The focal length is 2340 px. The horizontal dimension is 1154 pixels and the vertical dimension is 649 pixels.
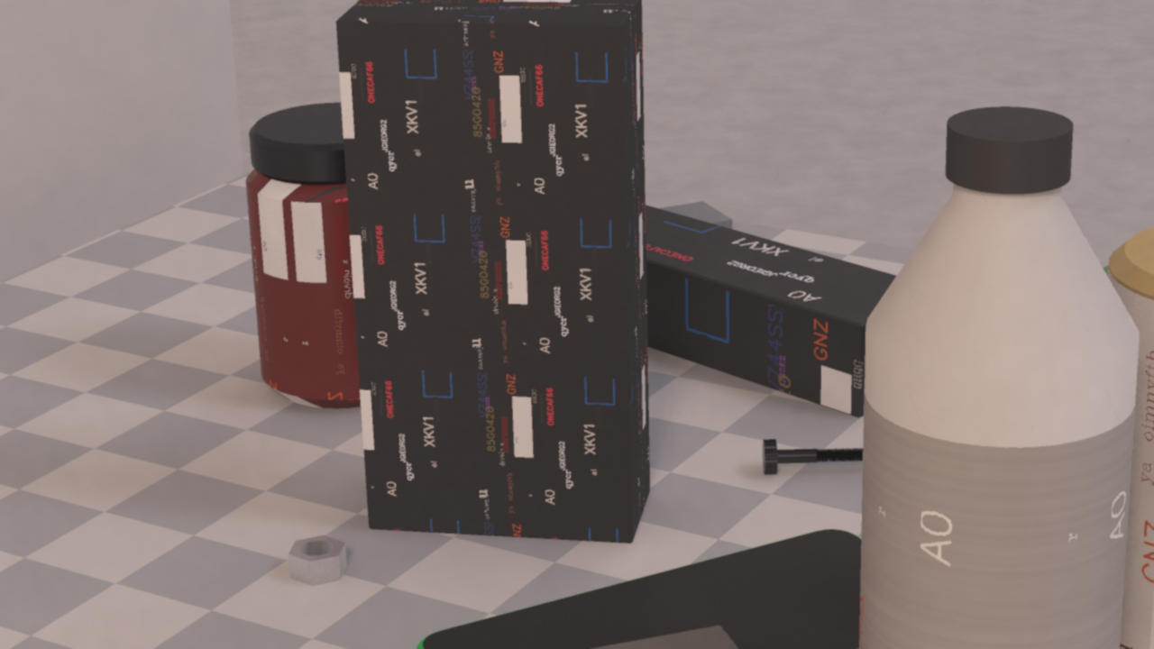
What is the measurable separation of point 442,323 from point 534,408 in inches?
1.56

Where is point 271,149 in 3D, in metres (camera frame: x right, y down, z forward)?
(-0.107, -0.062, 0.823)

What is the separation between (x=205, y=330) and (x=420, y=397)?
0.717 feet

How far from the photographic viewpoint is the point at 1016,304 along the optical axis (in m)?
0.55

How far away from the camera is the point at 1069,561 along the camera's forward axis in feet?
1.87

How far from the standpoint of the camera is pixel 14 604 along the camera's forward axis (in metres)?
0.72

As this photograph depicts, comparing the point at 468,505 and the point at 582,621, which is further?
the point at 468,505

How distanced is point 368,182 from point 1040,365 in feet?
0.80

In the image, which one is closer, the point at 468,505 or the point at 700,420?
the point at 468,505

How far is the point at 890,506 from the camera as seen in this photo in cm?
58.1

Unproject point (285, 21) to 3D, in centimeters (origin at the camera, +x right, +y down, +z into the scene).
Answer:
(-51.9, -54.0, 417.2)

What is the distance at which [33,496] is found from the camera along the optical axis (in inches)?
31.19

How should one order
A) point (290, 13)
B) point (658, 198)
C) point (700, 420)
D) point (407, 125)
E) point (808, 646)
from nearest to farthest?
point (808, 646) → point (407, 125) → point (700, 420) → point (658, 198) → point (290, 13)

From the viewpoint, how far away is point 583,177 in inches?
27.73

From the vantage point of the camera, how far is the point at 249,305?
0.96 metres

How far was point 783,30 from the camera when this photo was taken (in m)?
4.01

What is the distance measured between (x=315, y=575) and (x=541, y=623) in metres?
0.08
